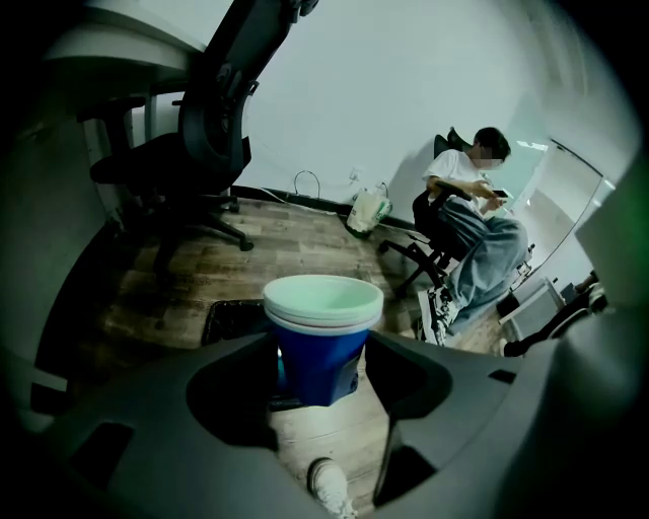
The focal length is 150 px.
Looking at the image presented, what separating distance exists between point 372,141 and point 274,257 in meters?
1.030

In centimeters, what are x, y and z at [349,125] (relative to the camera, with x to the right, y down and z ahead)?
(17.1, -86.8, 79.1)

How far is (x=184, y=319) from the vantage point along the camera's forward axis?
41.8 cm

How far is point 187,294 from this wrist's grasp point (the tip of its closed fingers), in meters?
0.658

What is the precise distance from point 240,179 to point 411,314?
4.562 ft

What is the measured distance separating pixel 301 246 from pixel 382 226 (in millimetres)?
965

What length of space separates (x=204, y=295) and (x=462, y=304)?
0.999m

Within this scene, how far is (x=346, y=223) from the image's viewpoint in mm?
1240

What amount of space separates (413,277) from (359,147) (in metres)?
0.946

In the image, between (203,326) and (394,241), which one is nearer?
(203,326)

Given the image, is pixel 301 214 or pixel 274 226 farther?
pixel 301 214

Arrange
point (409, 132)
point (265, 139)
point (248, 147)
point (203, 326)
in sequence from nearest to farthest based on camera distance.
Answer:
point (203, 326) < point (248, 147) < point (265, 139) < point (409, 132)

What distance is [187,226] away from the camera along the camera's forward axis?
68.4cm

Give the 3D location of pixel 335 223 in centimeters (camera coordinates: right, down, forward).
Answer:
(9.7, -28.4, 117.5)

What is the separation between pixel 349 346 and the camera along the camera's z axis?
0.068m

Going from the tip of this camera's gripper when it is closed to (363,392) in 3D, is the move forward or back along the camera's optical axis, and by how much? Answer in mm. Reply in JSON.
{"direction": "forward", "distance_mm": 342}

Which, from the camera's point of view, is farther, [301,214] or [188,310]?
[301,214]

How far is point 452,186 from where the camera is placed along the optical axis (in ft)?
1.739

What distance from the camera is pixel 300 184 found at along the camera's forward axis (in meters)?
1.056

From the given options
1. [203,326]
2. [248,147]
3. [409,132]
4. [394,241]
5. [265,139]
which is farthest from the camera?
[394,241]

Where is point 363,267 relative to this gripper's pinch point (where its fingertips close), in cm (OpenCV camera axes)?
(24.5, -0.8, 82.1)

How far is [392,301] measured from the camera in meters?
0.811

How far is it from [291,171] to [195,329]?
104.3 cm

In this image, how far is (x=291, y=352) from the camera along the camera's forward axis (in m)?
0.072

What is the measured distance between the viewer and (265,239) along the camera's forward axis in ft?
2.678

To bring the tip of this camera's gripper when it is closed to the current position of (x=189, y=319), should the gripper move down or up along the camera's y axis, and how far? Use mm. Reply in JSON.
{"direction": "down", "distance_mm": 163}

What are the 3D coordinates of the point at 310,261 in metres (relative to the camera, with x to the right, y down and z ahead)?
(-0.064, 0.007, 0.822)
